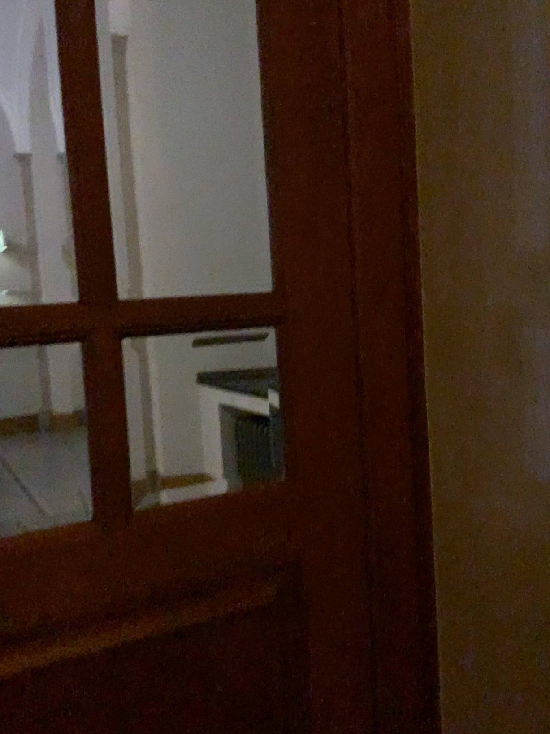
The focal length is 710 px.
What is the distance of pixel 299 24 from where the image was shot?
1342mm

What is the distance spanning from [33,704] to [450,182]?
1180mm

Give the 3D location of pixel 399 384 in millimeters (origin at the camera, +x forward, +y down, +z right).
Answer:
(1470, 35, 256)

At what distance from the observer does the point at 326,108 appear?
4.54 feet

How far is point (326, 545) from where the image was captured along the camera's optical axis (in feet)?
4.71

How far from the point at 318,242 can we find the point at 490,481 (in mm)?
555

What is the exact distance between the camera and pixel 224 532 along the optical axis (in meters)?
1.34

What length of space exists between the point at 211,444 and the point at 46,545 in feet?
12.1

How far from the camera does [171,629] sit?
1.31 meters

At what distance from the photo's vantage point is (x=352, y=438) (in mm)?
1444

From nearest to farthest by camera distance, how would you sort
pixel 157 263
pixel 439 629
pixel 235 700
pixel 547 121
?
pixel 547 121 → pixel 235 700 → pixel 439 629 → pixel 157 263

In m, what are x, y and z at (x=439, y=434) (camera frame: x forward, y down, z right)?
(1.46, 0.14, 0.34)

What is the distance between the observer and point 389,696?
4.95 feet

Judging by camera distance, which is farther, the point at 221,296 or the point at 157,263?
the point at 157,263

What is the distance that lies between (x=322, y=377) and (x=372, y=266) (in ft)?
0.81

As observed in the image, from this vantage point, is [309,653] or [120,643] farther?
[309,653]

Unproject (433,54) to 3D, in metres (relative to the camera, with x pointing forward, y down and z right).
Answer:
(1.35, -0.60, 0.30)

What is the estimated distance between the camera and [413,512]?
1.51 m

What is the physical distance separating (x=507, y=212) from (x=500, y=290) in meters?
0.14

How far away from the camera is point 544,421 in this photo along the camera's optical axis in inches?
48.2

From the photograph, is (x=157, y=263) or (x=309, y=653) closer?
(x=309, y=653)

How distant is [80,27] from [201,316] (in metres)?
0.53

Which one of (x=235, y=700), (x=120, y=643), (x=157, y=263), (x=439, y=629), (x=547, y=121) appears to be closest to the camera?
(x=547, y=121)
